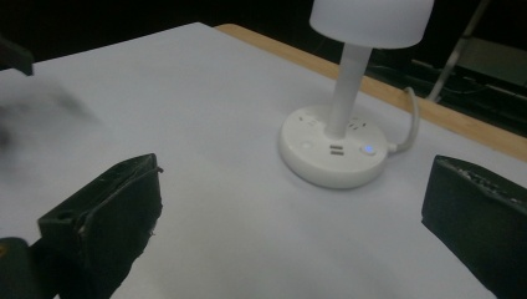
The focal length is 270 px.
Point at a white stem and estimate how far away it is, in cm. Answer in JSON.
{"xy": [356, 54], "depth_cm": 22.9}
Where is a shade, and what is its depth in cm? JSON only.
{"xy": [368, 23], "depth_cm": 18.6}
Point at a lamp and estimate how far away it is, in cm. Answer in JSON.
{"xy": [336, 147], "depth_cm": 28.1}
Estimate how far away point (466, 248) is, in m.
0.07
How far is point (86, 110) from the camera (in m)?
0.35
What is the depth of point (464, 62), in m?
1.56
